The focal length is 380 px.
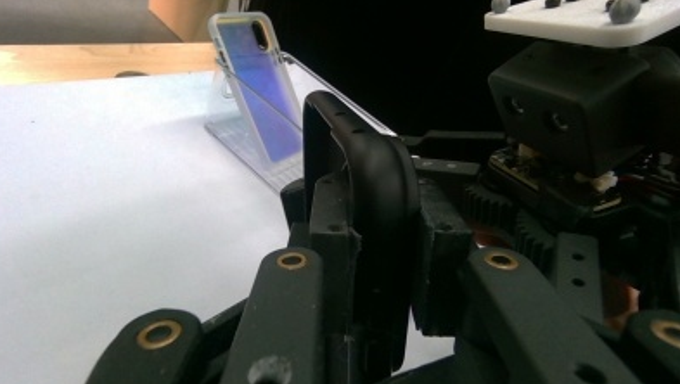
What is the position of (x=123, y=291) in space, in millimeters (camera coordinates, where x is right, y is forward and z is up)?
(-134, 228, -62)

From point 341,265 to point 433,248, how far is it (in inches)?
0.75

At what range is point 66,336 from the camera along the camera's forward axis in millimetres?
198

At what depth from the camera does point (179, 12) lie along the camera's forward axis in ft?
6.363

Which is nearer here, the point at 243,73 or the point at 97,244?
the point at 97,244

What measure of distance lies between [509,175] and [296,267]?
3.60 inches

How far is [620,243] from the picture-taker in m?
0.109

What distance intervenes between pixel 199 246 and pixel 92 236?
6.9 cm

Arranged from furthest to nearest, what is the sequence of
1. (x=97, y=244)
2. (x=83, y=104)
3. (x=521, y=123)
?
(x=83, y=104)
(x=97, y=244)
(x=521, y=123)

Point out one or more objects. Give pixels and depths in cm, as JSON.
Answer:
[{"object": "case", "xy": [360, 173], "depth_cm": 9.0}]

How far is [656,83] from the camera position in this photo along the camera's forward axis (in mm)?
91

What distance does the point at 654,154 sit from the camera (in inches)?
4.26

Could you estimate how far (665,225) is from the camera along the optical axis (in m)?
0.102

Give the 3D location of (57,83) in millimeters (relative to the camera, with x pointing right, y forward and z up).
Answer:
(-257, 337, 99)

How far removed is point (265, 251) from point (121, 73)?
292 millimetres

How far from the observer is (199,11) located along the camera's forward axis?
1.807 metres

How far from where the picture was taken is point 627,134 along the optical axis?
0.329 feet

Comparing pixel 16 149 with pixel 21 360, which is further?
pixel 16 149
